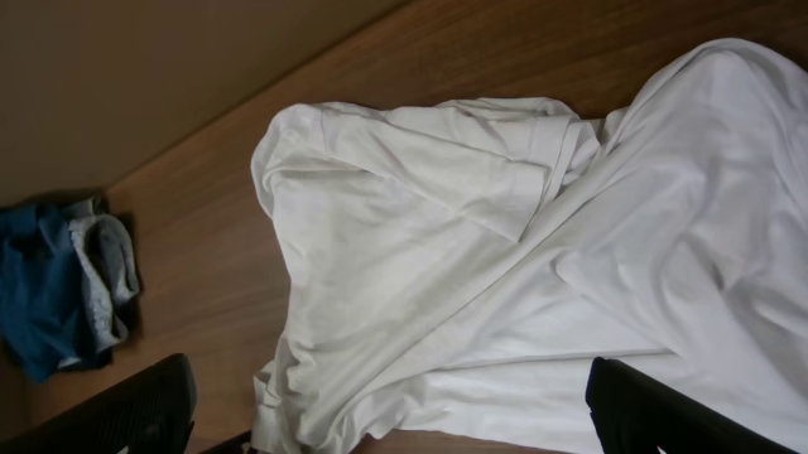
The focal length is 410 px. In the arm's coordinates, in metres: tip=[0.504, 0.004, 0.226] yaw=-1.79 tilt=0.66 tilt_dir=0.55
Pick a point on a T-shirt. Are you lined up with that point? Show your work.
T-shirt: pixel (480, 254)
Spot straight below the gripper: (554, 281)
Offset right in the image: about -0.054 m
Offset up in the image: about 0.019 m
Image right, in the arm's axes = (cos(yaw), sin(yaw)) = (cos(-1.79), sin(-1.79)) = (-0.217, -0.976)
Image up, in the arm's axes = (-sin(yaw), cos(yaw)) = (0.976, -0.217)
Move = offset right * image right + offset up * image up = -0.054 * (-0.217, -0.976) + 0.019 * (0.976, -0.217) = (0.030, 0.049) m
Goal = tip + move = (0.504, 0.004) + (0.030, 0.049) = (0.534, 0.053) m
Distance to move = sqrt(0.030^2 + 0.049^2) = 0.057 m
Lined up (within 0.02 m)? 0.057 >= 0.02, so no
